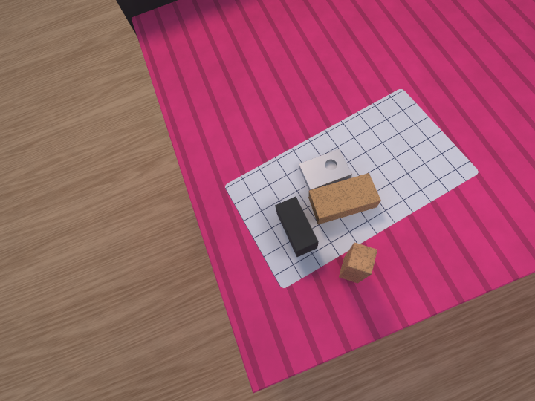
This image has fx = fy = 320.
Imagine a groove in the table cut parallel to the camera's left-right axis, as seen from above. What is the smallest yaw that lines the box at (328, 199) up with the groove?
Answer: 16°
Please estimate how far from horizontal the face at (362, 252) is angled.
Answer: 0°
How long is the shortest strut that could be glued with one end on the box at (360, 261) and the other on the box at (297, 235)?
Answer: 4.6 cm
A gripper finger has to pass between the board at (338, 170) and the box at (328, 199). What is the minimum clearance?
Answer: 0.8 cm
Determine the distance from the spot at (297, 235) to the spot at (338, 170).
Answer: 15.2 cm
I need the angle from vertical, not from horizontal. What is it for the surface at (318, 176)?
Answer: 90°
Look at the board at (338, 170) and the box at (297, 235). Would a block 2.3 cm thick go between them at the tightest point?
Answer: Yes
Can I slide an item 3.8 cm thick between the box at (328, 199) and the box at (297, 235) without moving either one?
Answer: No
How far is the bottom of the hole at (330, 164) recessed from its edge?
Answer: 0.9 cm
